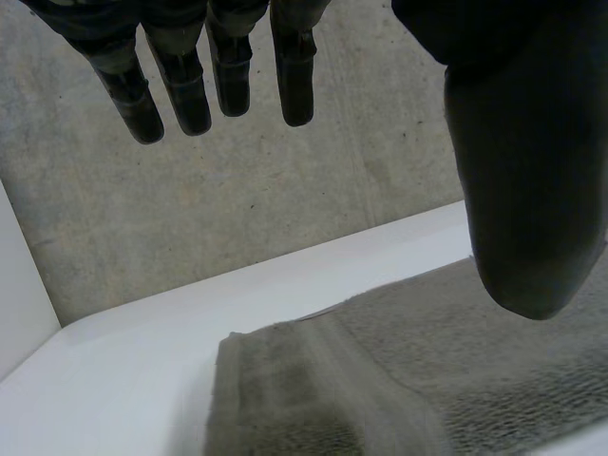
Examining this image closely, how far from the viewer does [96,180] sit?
1.981 ft

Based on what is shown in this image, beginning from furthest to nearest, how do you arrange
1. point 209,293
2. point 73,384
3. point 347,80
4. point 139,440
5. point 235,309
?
point 347,80
point 209,293
point 235,309
point 73,384
point 139,440

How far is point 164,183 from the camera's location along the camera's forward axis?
0.625 metres

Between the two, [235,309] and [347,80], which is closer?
[235,309]

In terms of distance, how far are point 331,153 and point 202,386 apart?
0.472m

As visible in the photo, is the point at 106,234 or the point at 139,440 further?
the point at 106,234

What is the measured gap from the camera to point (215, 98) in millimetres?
620

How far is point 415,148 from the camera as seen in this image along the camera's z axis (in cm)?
70.7

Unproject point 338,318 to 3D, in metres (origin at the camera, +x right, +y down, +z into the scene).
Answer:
(0.034, 0.089, 0.379)

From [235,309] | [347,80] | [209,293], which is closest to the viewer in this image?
[235,309]

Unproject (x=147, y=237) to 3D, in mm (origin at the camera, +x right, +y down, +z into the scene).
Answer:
(-267, 10, 631)

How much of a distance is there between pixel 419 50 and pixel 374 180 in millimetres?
254

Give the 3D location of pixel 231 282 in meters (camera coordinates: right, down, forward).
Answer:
(-0.118, 0.083, 0.599)

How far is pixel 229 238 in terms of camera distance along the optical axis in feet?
2.163

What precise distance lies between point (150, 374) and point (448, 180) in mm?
617

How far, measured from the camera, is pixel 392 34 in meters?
0.670

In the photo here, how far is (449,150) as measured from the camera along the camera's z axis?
0.725m

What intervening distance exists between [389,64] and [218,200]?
397 mm

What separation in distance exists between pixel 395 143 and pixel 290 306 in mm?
406

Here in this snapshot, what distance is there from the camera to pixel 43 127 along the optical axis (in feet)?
1.900

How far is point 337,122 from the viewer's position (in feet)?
2.200

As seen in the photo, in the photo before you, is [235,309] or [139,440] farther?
[235,309]

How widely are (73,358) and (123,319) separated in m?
0.103
